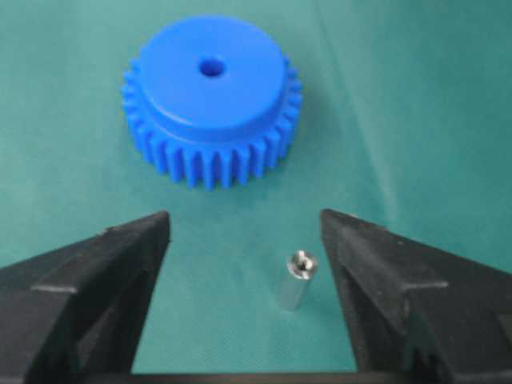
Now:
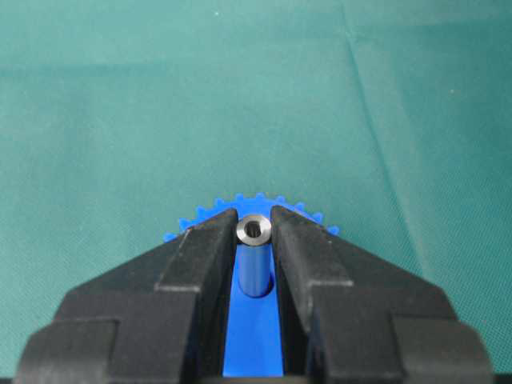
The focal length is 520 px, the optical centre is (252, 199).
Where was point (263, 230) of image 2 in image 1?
moved
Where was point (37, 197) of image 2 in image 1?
[37, 65]
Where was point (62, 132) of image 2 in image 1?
[58, 21]
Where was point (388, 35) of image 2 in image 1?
out of view
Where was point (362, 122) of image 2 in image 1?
[298, 15]
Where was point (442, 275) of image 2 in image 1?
[355, 118]
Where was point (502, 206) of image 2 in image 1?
[403, 72]
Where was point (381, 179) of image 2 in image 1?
[311, 53]
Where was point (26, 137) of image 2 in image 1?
[29, 25]
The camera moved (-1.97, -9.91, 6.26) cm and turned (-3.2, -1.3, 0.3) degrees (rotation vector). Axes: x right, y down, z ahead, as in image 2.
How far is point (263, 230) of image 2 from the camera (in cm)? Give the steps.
In image 1: it moved, so can't triangulate
Estimated depth ≈ 15.8 cm
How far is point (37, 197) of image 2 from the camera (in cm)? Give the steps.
In image 1: (37, 65)
Lens distortion: small
Without the rotation = (37, 65) rotated by (3.2, 1.3, -0.3) degrees = (47, 36)
Shift in y = 36 - 197 = -161 px
Pixels from centre = 36 - 199 = -163 px
Depth = (focal length · move down - pixels from centre · move ahead) / shift = (520 · (-9.91) - (-163) · 6.26) / (-161) = (-5153.2 - (-1020.38)) / (-161) = -4132.82 / (-161) = 25.7 cm
